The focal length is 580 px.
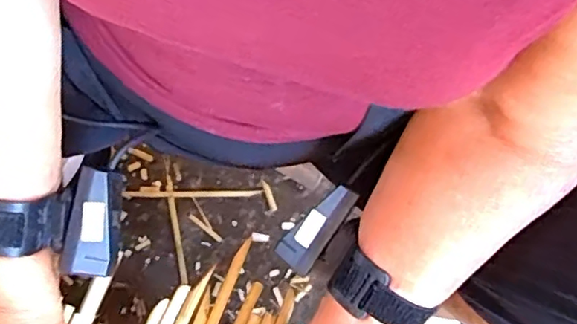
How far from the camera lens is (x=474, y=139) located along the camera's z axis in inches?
12.73

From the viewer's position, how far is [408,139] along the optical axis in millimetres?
356

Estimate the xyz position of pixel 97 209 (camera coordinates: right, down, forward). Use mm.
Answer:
(-122, 31, 369)

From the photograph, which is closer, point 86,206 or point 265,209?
point 86,206

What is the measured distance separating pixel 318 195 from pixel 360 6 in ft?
1.754

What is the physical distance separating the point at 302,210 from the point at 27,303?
43.7 centimetres

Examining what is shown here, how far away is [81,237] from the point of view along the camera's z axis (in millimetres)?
366

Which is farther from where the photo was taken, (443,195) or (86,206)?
(86,206)

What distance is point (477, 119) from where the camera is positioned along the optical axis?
12.71 inches

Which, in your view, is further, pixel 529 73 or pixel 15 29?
pixel 15 29

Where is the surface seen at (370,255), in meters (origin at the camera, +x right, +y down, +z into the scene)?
(0.051, 0.058, 0.357)

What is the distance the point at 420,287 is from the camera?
0.347 meters

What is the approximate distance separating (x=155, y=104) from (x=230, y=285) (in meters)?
0.167

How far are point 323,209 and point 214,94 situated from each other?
0.109m

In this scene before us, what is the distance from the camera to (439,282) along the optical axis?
34.8 cm

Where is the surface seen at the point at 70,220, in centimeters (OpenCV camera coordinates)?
(-13.8, 3.7, 36.5)

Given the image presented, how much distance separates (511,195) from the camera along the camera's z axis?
31.5cm

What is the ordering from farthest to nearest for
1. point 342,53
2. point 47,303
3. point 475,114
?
point 47,303 > point 475,114 > point 342,53

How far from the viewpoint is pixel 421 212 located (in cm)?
33.7

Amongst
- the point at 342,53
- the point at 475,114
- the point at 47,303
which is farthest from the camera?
the point at 47,303

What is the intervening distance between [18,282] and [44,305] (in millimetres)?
22

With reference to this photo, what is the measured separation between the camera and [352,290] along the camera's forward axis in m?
0.357
